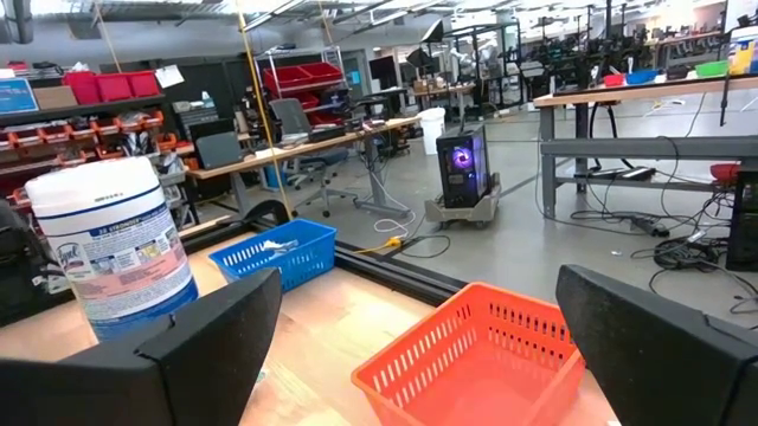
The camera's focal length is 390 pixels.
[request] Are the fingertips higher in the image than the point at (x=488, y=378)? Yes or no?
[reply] yes
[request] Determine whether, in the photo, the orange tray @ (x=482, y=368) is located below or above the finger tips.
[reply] below
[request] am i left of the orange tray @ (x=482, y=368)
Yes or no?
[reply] yes
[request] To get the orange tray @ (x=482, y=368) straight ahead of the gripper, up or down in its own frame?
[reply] down
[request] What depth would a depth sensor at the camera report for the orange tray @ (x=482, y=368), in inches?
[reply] 13 inches
